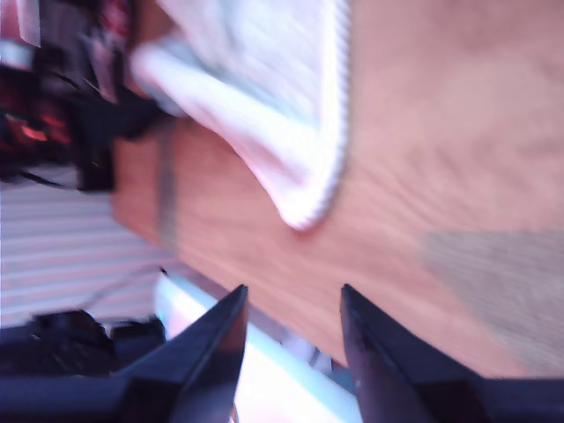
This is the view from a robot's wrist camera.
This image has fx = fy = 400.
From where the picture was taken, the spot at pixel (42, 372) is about 15.8 in away.
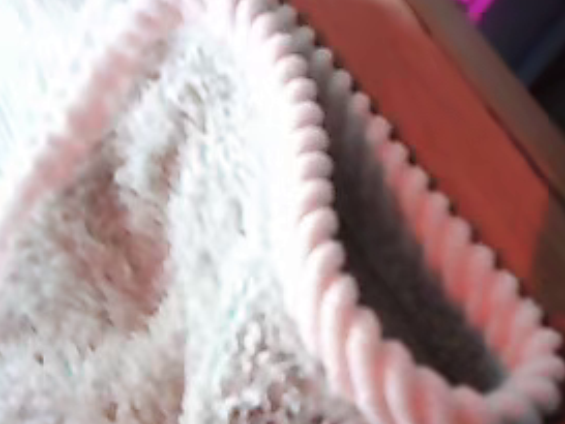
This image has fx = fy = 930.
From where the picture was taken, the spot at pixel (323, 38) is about 6.3 in away.
